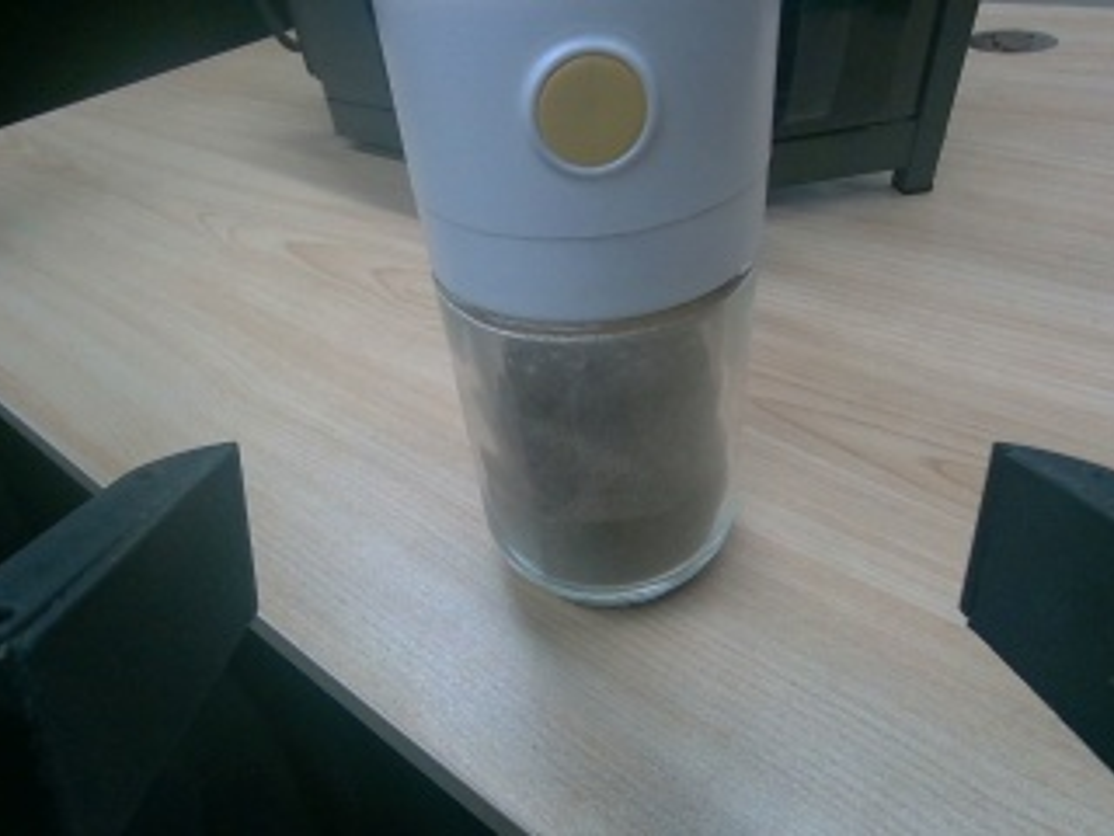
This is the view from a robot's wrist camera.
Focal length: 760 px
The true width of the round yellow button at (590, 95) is 1.4 cm.
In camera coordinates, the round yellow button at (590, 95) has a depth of 9.3 cm.
